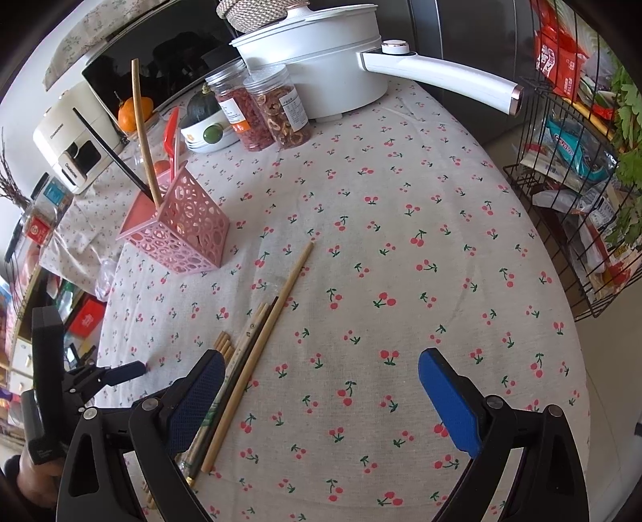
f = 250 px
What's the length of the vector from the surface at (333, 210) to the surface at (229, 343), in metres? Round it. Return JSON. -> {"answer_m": 0.16}
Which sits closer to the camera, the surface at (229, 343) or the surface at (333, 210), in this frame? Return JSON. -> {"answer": "surface at (229, 343)"}
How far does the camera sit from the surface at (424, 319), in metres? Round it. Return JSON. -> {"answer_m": 0.17}
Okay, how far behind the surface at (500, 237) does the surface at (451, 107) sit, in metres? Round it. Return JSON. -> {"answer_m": 0.24}
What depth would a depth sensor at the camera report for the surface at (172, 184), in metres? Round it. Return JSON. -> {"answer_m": 0.18}
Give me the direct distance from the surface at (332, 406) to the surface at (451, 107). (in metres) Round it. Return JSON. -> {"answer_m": 0.65}
